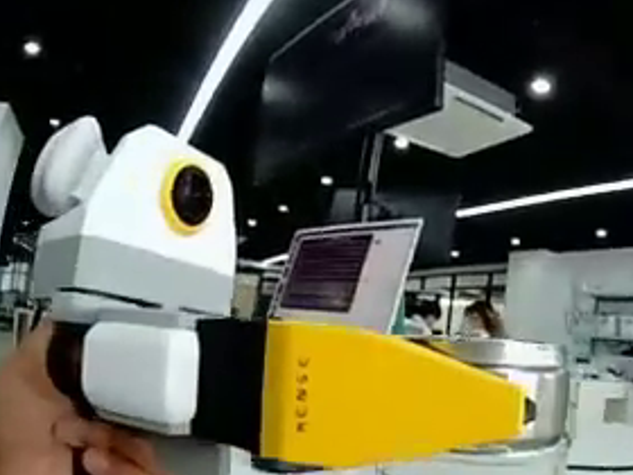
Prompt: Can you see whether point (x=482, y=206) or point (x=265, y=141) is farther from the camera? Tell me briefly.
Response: Point (x=482, y=206) is further.

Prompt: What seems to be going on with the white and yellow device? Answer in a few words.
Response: Someone is holding it up

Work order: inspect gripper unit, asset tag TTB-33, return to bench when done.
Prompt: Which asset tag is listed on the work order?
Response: TTB-33

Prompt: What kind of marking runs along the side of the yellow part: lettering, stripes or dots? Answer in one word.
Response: Lettering

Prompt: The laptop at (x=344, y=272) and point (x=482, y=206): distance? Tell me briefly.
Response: It's about 462.8 centimeters.

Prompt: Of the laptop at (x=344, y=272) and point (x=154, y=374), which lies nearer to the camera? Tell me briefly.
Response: That's point (x=154, y=374).

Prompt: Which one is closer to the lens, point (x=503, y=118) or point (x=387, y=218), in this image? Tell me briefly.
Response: Point (x=387, y=218) is closer to the camera.

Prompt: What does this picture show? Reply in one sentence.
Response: A hand holds a white device with a black and yellow attachment in a room with a dark ceiling, with a screen showing text and people in the background.

